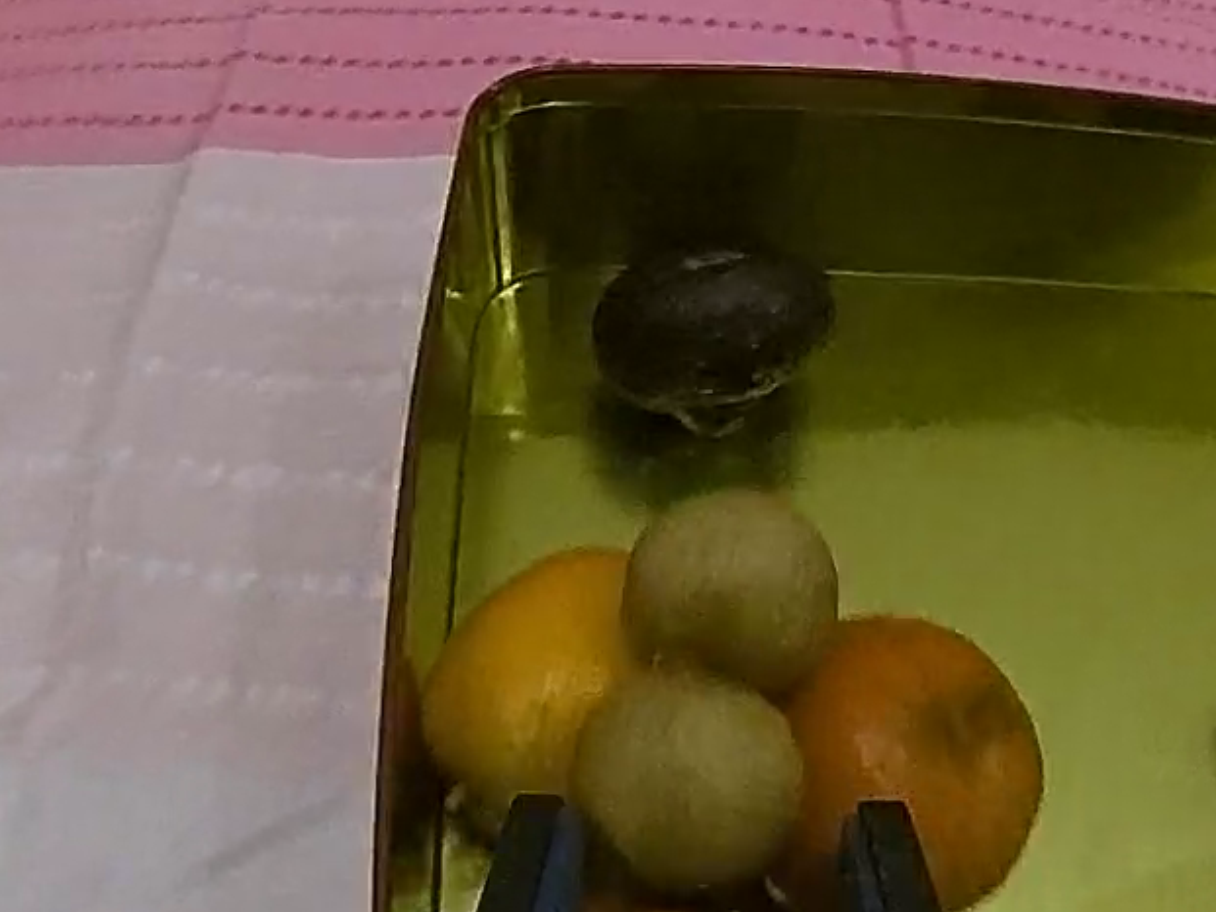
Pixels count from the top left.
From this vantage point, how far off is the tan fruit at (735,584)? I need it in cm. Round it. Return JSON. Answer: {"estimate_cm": 13}
